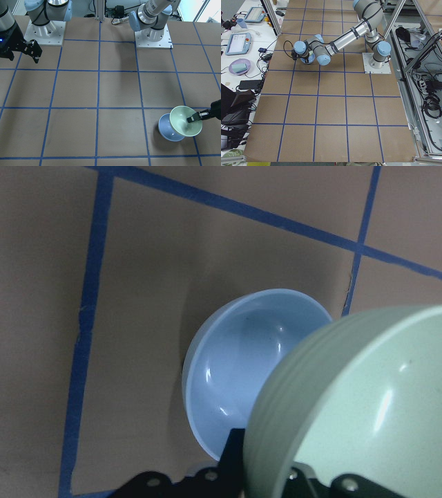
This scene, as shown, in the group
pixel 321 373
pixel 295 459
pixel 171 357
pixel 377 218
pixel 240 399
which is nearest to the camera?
pixel 321 373

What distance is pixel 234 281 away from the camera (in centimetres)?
26.6

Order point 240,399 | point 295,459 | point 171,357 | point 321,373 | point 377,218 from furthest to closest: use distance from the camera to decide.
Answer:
1. point 377,218
2. point 240,399
3. point 171,357
4. point 295,459
5. point 321,373

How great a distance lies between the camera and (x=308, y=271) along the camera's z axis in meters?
0.299

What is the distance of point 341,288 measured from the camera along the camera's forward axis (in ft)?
1.055

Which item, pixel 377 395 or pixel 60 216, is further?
pixel 60 216

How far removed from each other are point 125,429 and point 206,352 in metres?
0.086

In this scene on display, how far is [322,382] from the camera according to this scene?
0.330ft

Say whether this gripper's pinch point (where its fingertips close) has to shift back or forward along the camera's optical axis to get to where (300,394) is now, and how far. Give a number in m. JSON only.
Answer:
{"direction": "back", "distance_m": 0.054}

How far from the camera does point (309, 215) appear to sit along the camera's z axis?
28.8 cm

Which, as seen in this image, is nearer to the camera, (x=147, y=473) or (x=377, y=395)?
(x=147, y=473)

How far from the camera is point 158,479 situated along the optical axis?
0.110 m

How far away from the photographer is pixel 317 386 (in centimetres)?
10.2

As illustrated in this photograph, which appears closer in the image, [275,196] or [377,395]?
[377,395]

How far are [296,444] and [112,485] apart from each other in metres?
0.210

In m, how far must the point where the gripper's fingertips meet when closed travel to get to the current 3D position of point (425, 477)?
0.093

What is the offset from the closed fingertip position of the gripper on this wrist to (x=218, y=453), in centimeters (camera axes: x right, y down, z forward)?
(-1.5, 2.7, 6.5)

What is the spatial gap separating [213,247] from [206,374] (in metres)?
0.102

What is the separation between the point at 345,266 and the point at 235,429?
0.229m

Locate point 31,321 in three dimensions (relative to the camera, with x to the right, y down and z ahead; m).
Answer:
(-0.125, -0.008, 0.208)

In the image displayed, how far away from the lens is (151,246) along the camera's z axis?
232 millimetres

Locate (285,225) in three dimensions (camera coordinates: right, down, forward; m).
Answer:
(0.055, -0.094, 0.279)

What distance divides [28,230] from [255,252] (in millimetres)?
165

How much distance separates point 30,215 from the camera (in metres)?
0.197

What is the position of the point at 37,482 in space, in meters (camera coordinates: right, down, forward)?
(-0.133, 0.107, 0.228)

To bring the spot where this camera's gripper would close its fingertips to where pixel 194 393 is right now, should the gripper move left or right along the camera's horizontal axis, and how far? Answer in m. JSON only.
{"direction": "left", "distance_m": 0.034}

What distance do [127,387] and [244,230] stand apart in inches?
6.11
